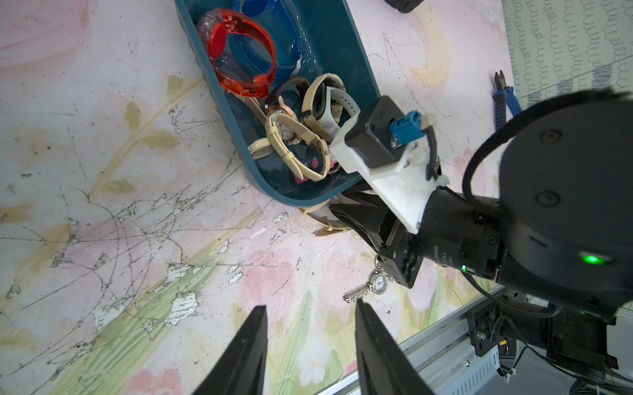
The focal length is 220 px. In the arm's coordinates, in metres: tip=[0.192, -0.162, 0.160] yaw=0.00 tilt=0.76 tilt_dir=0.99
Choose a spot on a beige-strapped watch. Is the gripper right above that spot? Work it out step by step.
Beige-strapped watch: at (325, 228)
Spot straight below the gripper: (244, 266)
Gap right in the image ≈ 0.093 m
Gap up in the image ≈ 0.035 m
Image right, in the arm's axes = (cos(yaw), sin(yaw)) = (cos(0.00), sin(0.00)) = (1.000, 0.000)
Image up, in the arm's axes = (-sin(yaw), cos(yaw)) = (0.000, 1.000)
Move = gap right × image right + gap up × image up = 0.093 × (1.000, 0.000) + 0.035 × (0.000, 1.000) = (0.093, 0.035) m
Goal = tip + move = (0.192, -0.162) + (0.093, 0.035) = (0.285, -0.127) m
Distance to move = √(0.093² + 0.035²) = 0.099 m
Lined up (within 0.02 m)? 0.099 ≥ 0.02, so no
